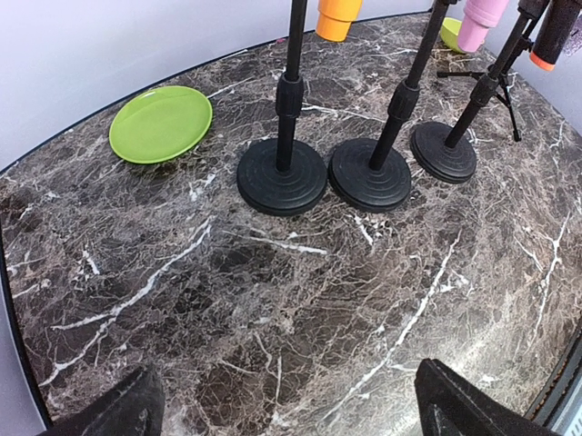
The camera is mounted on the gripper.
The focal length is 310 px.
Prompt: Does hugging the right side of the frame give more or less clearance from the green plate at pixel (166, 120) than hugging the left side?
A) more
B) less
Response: A) more

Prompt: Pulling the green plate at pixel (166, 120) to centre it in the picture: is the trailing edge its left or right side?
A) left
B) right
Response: A) left

